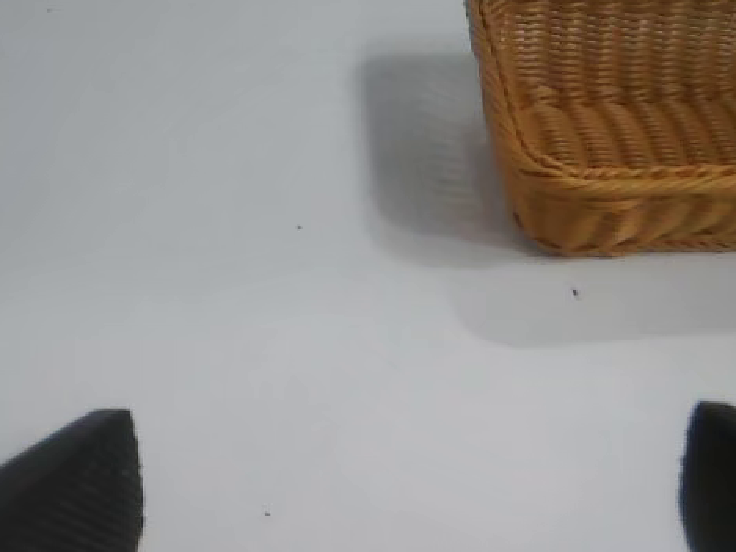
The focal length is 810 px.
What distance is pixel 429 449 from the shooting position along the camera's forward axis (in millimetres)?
367

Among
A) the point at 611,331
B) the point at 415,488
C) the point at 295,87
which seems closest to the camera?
the point at 415,488

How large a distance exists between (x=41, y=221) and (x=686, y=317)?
13.50 inches

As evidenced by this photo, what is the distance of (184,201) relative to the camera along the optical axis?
45.6 centimetres

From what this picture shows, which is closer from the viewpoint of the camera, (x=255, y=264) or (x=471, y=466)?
(x=471, y=466)

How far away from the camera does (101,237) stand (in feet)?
1.434

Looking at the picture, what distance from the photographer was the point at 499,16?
1.556ft

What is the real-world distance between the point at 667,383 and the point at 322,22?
0.343m

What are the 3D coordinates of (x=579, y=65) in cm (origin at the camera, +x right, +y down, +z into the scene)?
(13.3, -13.2, 50.4)

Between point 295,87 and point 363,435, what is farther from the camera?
point 295,87

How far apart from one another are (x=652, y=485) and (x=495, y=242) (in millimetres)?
153

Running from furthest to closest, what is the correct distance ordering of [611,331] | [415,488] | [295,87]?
1. [295,87]
2. [611,331]
3. [415,488]

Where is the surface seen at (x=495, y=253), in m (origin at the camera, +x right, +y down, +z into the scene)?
(0.069, -0.012, 0.440)

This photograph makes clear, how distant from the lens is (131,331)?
1.314 ft

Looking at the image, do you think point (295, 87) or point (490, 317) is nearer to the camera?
point (490, 317)

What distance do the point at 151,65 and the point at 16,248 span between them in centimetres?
16.4

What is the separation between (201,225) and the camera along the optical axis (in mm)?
445

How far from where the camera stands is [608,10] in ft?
1.581

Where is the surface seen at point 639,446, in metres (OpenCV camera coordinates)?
(0.127, 0.080, 0.372)

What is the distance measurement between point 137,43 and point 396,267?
0.249 meters

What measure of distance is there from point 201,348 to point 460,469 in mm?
136

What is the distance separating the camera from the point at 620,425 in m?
0.378

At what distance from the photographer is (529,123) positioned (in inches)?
19.51
